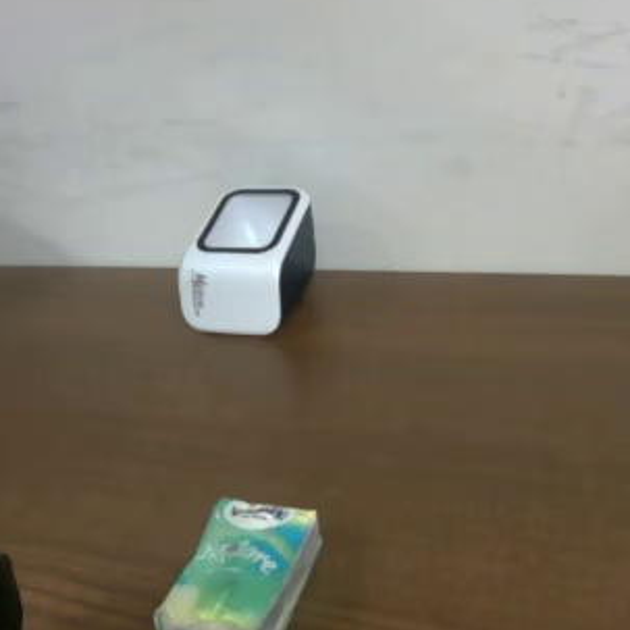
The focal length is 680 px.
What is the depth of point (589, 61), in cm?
51.8
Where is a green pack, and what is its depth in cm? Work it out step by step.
Pixel: (221, 614)
Opposite edges: (192, 559), (293, 603)
Span in pixels = sqrt((293 - 192)^2 + (603 - 559)^2) = 110 px
True span ≈ 4.9 cm
Distance from the camera = focal length * true span / span in pixels = 680 * 4.9 / 110 = 30.3 cm
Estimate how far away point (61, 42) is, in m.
0.630
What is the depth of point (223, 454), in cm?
41.8
